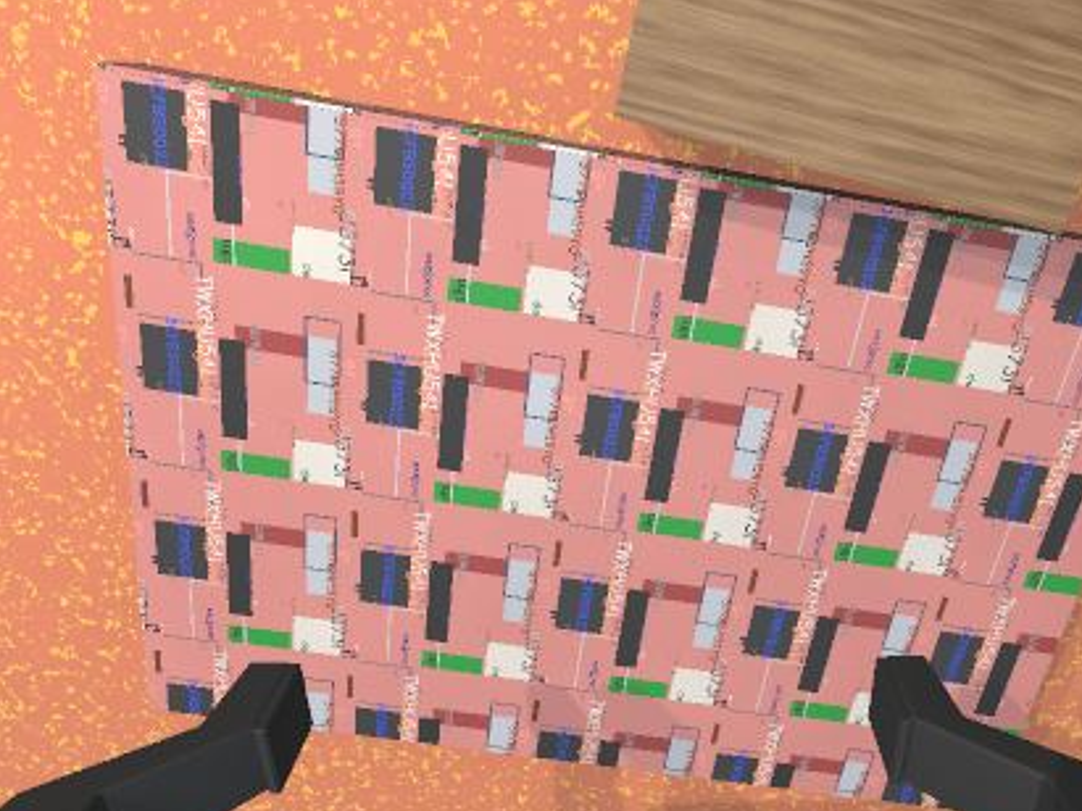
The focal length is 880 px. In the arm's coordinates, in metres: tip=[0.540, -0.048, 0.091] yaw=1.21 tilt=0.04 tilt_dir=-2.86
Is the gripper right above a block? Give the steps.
Block: pixel (896, 82)
Where the gripper would land: (612, 513)
Error right in the picture ≈ 0.053 m
Error up in the picture ≈ 0.101 m
Picture right, in the arm's axes = (cos(yaw), sin(yaw)) = (cos(1.21), sin(1.21)) = (0.353, 0.936)
Picture up, in the arm's axes = (-sin(yaw), cos(yaw)) = (-0.936, 0.353)
Move = error right * picture right + error up * picture up = 0.053 * (0.353, 0.936) + 0.101 * (-0.936, 0.353) = (-0.076, 0.085) m
Target = tip + move = (0.540, -0.048) + (-0.076, 0.085) = (0.464, 0.037) m
Distance to move = sqrt((-0.076)^2 + 0.085^2) = 0.114 m
Lined up (within 0.02 m)? 0.114 >= 0.02, so no
